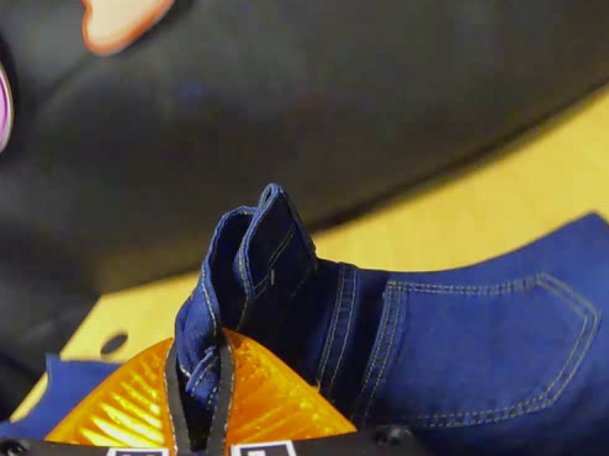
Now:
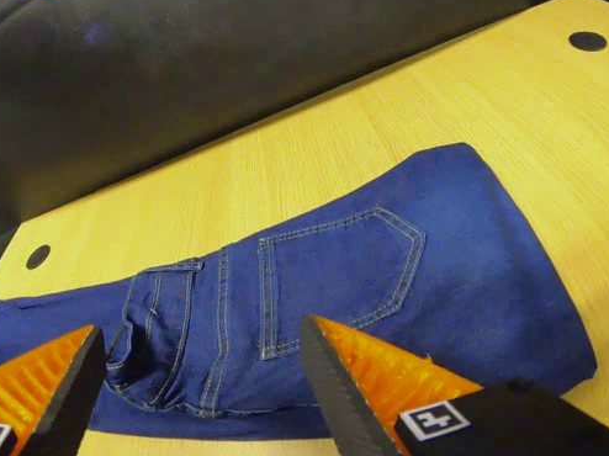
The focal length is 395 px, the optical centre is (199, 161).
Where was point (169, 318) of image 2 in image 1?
hidden
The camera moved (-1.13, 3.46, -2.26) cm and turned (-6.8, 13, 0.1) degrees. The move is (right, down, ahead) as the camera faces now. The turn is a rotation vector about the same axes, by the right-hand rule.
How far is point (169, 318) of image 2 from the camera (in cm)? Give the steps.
In image 1: hidden, so can't triangulate
Depth ≈ 29.1 cm
